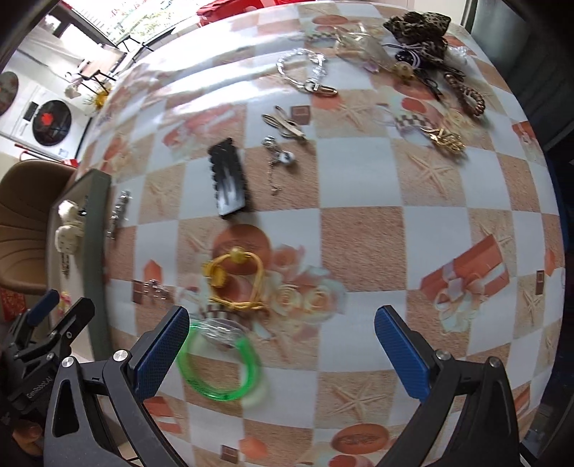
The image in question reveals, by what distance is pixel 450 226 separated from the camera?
14.0cm

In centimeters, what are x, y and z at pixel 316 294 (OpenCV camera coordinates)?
(2.6, 3.6, 16.0)

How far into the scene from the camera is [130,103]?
265 millimetres

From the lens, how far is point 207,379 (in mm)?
171

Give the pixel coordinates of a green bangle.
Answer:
[219, 363]

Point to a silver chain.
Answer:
[305,72]

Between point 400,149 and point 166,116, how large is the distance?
0.914ft

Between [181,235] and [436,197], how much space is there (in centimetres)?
22.9

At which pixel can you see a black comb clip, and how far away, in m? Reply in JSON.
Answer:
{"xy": [227, 177], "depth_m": 0.184}

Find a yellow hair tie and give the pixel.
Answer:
(235, 280)

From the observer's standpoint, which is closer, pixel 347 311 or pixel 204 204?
pixel 347 311

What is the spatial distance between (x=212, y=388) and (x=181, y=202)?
18.2 centimetres

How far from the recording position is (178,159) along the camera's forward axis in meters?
0.210

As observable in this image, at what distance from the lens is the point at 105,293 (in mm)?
218

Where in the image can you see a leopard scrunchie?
(418,26)

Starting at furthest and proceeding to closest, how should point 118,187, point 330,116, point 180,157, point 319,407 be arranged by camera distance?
point 118,187, point 180,157, point 330,116, point 319,407

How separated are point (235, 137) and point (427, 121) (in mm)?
190

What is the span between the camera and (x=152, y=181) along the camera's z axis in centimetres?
21.6

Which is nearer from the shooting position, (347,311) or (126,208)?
(347,311)

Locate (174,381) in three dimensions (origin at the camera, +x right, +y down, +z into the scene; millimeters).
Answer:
(-112, 142, 179)

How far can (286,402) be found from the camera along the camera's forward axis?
15.3 centimetres

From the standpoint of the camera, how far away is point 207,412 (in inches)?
6.55
